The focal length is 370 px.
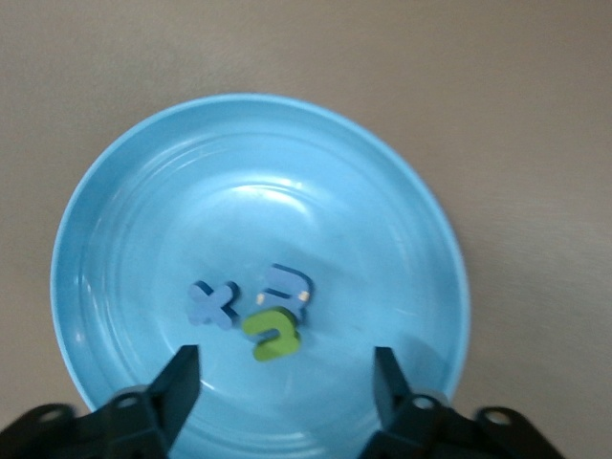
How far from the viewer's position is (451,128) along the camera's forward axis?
17.2 cm

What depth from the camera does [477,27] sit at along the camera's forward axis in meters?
0.17

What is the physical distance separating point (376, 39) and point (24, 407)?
289 millimetres

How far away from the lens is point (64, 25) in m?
0.19

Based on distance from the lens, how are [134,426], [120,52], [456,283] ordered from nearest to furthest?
[134,426], [456,283], [120,52]

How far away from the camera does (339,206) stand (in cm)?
17.5

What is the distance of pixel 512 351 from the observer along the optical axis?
0.18m

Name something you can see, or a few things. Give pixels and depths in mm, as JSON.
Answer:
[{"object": "blue plate", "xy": [124, 190], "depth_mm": 178}]

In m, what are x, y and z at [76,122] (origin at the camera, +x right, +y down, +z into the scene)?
(-0.122, -0.058, 0.194)

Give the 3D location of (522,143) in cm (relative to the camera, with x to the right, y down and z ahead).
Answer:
(9.9, -4.1, 17.0)

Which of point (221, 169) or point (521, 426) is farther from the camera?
point (221, 169)

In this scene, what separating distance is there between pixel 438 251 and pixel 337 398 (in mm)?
92

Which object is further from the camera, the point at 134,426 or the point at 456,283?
the point at 456,283

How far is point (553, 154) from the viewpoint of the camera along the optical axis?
0.555ft

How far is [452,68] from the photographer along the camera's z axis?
0.553ft

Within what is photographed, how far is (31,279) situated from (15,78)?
11.0 cm

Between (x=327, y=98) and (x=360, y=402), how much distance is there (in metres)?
0.15

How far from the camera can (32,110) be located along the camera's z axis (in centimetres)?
19.5
